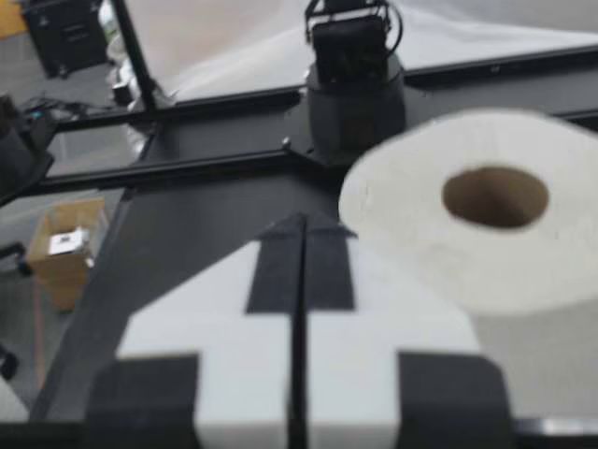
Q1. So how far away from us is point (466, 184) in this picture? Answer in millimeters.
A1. Close to 289mm.

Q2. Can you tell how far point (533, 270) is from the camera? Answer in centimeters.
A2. Looks like 23.0cm.

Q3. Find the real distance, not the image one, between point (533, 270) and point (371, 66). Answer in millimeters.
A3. Straight line: 589mm.

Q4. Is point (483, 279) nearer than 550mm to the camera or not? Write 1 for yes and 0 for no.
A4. 1

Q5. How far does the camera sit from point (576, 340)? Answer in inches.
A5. I'd estimate 8.7in.

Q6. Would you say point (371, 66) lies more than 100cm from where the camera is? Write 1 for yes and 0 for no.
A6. 0

